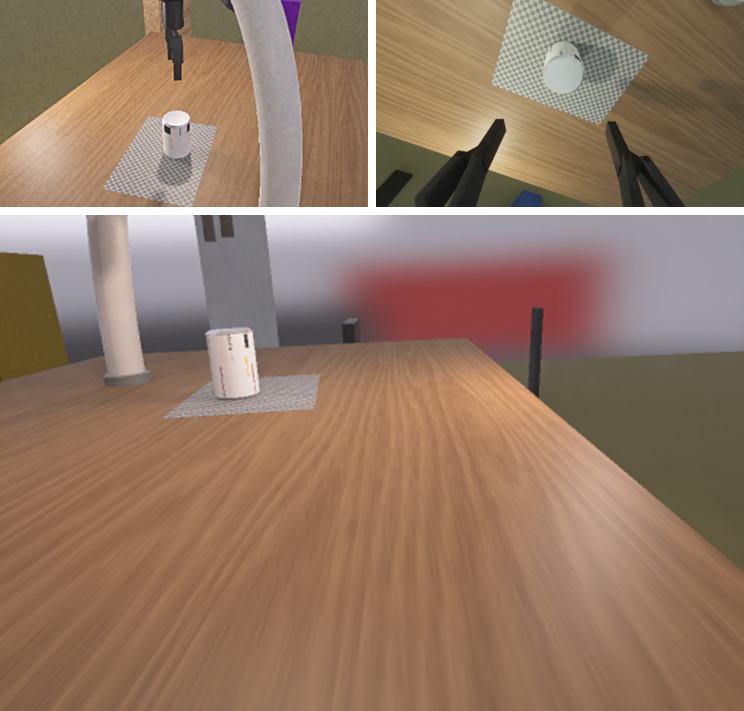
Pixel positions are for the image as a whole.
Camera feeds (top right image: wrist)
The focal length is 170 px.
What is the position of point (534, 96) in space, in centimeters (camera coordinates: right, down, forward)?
(-6.7, -1.9, 44.3)

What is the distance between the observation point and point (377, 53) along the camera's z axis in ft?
1.266

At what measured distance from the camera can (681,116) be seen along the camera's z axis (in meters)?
0.477

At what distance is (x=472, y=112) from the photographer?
1.542 ft

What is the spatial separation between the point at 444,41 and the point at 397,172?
6.399 feet

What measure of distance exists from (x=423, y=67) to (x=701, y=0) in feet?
2.014

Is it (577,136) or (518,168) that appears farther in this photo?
(518,168)

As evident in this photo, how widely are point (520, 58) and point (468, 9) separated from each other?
134mm

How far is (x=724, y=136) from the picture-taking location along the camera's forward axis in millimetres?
517

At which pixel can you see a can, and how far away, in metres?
(563, 68), 0.289 metres

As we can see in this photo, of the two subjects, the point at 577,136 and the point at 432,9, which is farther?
the point at 577,136

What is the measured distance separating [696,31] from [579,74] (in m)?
0.283

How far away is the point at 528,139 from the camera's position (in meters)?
0.525

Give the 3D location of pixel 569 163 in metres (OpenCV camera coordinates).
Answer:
(0.033, 0.204, 0.582)

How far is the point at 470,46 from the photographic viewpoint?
377 mm

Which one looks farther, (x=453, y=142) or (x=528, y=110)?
(x=453, y=142)

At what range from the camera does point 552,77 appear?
298 mm

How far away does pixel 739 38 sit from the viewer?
0.368 meters
